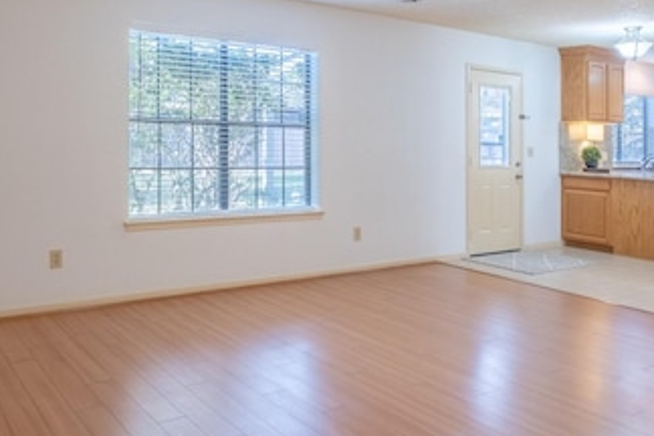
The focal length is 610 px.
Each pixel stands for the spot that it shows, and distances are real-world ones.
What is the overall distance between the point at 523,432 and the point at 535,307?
7.36 ft

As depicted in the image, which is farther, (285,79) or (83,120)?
(285,79)

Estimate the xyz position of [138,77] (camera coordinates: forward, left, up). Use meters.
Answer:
(4.40, 1.41, 1.04)

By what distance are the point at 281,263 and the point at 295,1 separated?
2231 millimetres

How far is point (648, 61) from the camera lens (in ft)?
29.5

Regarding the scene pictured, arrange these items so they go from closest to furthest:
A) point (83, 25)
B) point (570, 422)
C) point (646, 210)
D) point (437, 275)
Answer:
point (570, 422), point (83, 25), point (437, 275), point (646, 210)

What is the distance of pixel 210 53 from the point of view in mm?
4808

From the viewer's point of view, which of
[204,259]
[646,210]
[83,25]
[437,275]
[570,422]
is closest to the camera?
[570,422]

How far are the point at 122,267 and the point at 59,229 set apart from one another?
1.78ft

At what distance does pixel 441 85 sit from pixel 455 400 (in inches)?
167

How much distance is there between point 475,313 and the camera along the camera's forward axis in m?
4.49

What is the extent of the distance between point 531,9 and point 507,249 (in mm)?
2707

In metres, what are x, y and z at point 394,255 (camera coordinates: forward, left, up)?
(6.16, -0.63, -0.36)

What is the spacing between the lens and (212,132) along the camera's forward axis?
15.9 ft

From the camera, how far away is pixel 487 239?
7.03 meters

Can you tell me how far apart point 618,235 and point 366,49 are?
11.8 ft

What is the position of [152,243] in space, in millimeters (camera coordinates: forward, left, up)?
(4491, 1323, -189)

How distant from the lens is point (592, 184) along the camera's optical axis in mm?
7486

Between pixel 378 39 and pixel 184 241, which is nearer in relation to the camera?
pixel 184 241

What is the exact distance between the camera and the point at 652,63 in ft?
29.9

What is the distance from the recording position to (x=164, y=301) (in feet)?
14.7

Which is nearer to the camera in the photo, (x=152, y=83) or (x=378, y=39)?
(x=152, y=83)

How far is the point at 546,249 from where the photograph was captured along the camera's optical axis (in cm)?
751
